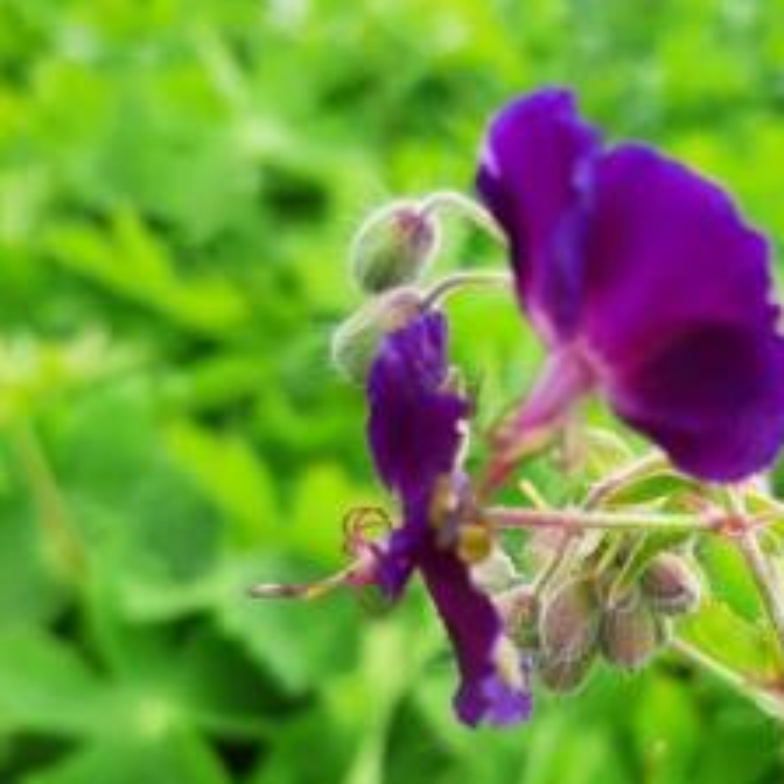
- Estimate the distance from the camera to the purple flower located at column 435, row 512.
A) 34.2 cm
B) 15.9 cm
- B
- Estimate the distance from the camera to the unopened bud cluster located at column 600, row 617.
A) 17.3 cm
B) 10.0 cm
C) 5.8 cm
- A
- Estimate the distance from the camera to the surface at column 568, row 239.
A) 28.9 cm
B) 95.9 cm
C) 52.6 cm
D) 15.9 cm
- D
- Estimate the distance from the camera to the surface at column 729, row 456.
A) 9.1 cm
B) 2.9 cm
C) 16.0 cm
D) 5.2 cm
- C
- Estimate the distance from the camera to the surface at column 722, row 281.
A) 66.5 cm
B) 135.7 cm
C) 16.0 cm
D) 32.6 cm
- C
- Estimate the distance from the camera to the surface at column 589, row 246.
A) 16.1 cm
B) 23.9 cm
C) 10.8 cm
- A
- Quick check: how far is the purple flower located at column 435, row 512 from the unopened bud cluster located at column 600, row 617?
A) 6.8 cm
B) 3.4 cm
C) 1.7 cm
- C
